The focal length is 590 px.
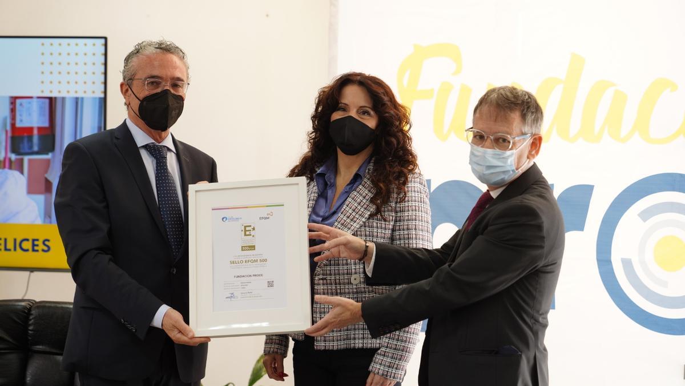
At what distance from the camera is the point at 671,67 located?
9.50ft

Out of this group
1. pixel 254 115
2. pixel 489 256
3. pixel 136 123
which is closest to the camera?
pixel 489 256

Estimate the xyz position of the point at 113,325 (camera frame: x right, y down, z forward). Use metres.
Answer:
(-0.67, 0.39, 1.73)

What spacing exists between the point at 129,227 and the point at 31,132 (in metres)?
2.09

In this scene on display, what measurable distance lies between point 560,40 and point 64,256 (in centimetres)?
295

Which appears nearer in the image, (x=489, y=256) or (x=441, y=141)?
(x=489, y=256)

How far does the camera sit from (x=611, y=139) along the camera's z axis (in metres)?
2.94

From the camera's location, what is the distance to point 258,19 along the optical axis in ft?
11.4

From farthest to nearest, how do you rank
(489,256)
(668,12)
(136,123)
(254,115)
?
(254,115) > (668,12) > (136,123) > (489,256)

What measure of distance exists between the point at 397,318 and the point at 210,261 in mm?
584

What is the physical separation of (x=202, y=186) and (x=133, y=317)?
423 millimetres

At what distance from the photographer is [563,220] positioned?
156 cm

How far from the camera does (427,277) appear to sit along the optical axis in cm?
191

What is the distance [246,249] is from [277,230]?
11 cm

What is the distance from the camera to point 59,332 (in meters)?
2.70

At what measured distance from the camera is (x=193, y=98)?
3490mm

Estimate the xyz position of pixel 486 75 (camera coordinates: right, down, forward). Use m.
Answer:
(0.74, -0.60, 3.03)

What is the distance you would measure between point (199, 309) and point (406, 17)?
1996 mm

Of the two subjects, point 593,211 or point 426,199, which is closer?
point 426,199

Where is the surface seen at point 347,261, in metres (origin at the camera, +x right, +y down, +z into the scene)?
(0.02, 0.23, 1.97)

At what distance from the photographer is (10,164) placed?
3418 millimetres

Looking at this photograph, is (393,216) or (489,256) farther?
(393,216)

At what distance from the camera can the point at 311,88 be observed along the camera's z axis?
3.46 metres
